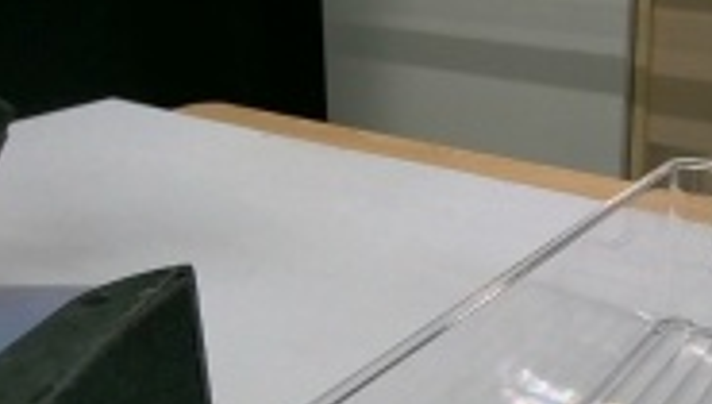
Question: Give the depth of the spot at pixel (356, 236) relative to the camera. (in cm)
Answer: Depth: 45.4 cm.

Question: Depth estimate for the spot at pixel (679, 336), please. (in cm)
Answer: Approximately 32.2 cm.

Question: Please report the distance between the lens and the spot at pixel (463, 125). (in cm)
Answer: Its depth is about 177.5 cm.

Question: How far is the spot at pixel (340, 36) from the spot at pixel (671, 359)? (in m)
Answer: Just about 1.672 m.

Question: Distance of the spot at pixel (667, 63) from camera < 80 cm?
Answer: no

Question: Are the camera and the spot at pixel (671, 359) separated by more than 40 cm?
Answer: no

